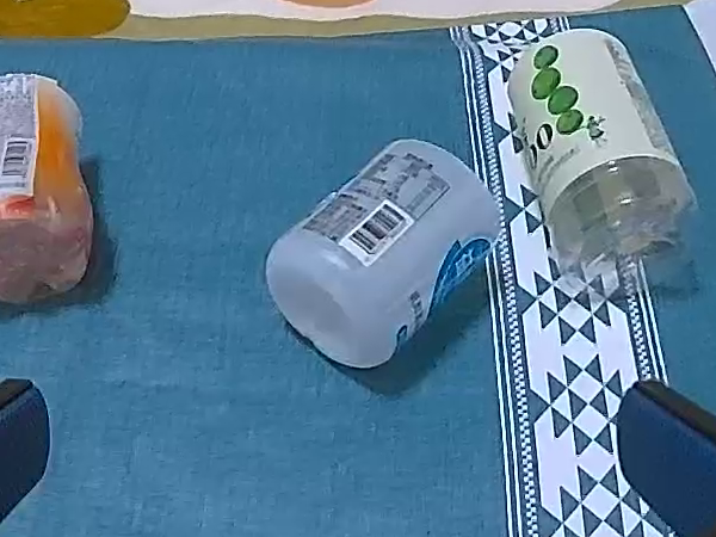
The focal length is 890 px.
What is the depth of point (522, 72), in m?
0.388
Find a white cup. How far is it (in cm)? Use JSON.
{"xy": [382, 251], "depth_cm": 30.6}
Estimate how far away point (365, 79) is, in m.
0.452
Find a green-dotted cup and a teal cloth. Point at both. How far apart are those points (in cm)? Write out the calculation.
Green-dotted cup: at (600, 149), depth ~ 33.5 cm
Teal cloth: at (195, 436), depth ~ 32.1 cm
Difference across the image ~ 18.9 cm
Depth difference = 33.5 - 32.1 = 1.4 cm
Straight-line distance = sqrt(difference across the image**2 + depth difference**2) = sqrt(18.9**2 + 1.4**2) = 19.0 cm
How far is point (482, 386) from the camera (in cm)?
33.3
